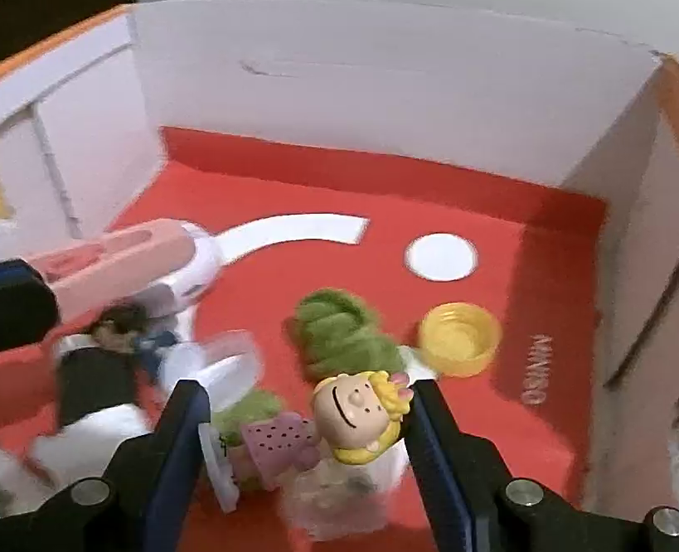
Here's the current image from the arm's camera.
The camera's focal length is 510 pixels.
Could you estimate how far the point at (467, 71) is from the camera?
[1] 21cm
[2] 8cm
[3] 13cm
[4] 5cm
1

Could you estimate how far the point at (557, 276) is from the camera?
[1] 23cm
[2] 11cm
1

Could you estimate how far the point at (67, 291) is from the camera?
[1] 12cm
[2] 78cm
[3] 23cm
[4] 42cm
1

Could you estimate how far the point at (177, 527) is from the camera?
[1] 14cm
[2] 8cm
2

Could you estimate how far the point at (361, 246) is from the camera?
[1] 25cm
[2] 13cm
1

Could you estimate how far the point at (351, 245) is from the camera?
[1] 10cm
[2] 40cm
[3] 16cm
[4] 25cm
4

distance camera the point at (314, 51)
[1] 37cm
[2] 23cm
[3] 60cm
2

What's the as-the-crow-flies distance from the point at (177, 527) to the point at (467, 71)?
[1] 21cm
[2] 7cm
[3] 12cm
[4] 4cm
1

